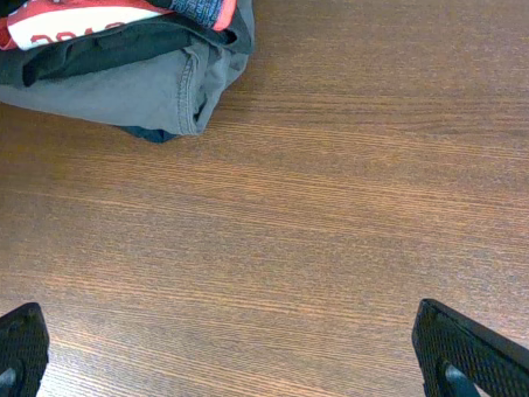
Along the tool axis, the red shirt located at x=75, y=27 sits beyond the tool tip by 25.2 cm.
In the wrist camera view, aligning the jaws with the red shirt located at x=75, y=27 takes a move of 12.6 cm left and 5.5 cm up.
